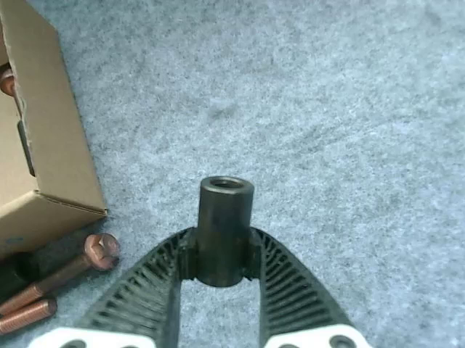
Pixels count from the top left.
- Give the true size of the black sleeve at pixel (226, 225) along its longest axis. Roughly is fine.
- That's around 0.04 m.
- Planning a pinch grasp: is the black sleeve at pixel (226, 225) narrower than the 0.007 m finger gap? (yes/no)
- No.
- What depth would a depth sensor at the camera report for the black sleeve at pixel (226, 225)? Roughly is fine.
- Close to 0.10 m.
